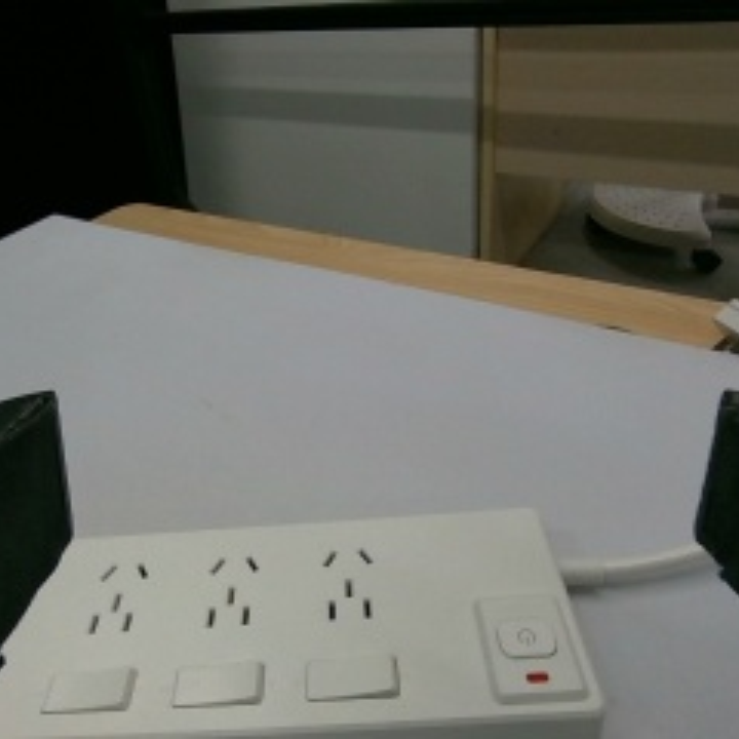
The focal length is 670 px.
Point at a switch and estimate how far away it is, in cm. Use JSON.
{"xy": [349, 678], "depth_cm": 21.5}
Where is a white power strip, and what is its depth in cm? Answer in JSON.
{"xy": [383, 626], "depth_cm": 23.0}
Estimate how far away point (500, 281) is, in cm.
50.8
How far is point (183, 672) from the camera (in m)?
0.223
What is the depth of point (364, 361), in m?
0.409
